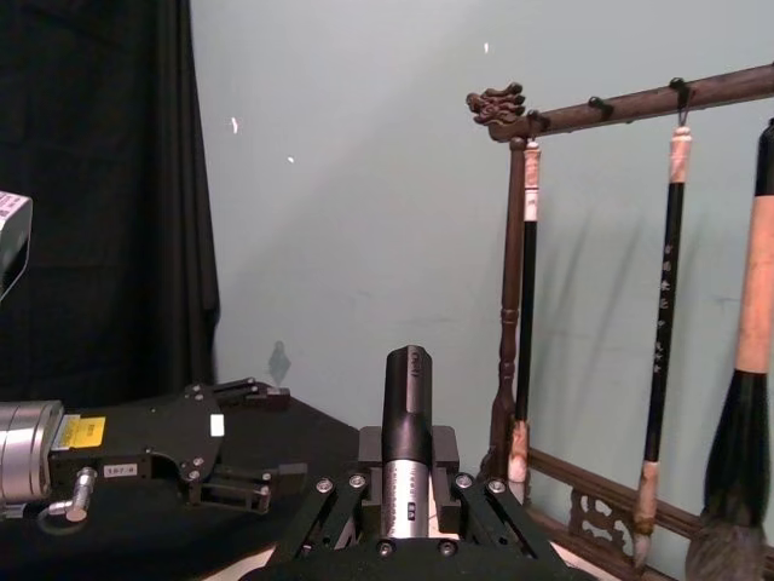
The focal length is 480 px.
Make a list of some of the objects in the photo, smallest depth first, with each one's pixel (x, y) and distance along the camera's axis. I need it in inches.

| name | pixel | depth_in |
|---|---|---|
| calligraphy brush | [728, 542] | 9.0 |
| calligraphy brush | [646, 504] | 10.7 |
| calligraphy brush | [518, 458] | 13.1 |
| black curtain | [116, 300] | 34.5 |

